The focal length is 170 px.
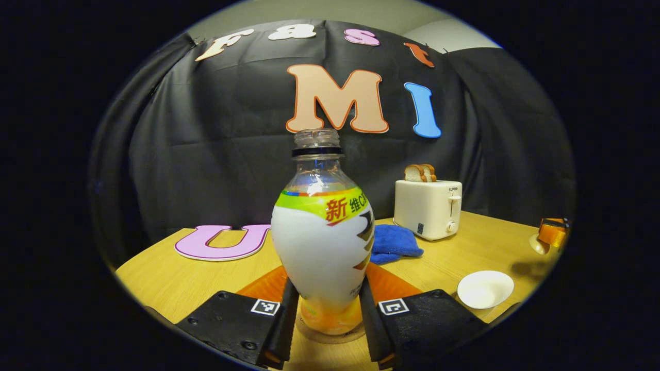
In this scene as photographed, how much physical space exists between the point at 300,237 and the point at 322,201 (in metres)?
0.021

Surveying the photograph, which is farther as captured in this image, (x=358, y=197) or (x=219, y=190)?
(x=219, y=190)

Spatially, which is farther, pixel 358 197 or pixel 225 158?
pixel 225 158

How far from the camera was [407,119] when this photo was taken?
1.898 ft

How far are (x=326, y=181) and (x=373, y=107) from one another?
1.935ft

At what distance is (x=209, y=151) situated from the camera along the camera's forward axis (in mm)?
436

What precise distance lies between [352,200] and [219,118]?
1.972 feet

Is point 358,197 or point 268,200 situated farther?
point 268,200

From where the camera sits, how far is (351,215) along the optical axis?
73 mm

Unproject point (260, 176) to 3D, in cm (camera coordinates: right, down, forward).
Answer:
(-23.4, -4.4, 49.7)

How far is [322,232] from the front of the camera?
0.069m

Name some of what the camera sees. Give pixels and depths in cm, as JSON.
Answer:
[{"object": "toaster", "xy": [427, 209], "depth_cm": 36.6}]

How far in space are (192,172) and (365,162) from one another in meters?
0.630

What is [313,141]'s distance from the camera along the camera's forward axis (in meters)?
0.084

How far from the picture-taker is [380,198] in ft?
1.961

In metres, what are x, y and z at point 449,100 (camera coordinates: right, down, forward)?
(0.656, -0.563, 0.618)

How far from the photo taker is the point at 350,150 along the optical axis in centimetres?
54.3

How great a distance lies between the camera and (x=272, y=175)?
0.506 metres
